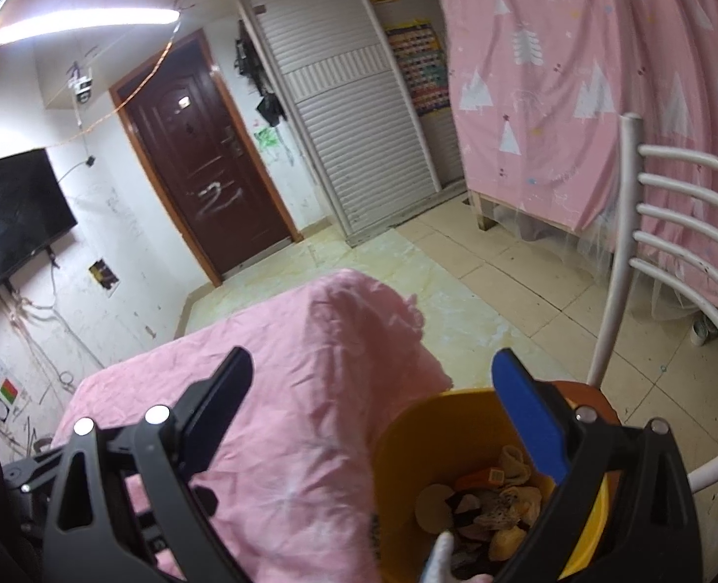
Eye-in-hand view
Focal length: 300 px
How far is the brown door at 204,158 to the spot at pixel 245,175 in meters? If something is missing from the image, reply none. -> 0.379 m.
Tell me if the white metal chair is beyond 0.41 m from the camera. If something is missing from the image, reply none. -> No.
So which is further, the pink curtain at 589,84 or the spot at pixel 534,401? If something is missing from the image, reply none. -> The pink curtain at 589,84.
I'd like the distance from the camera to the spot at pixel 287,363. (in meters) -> 0.231 m.
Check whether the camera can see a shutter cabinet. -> Yes.
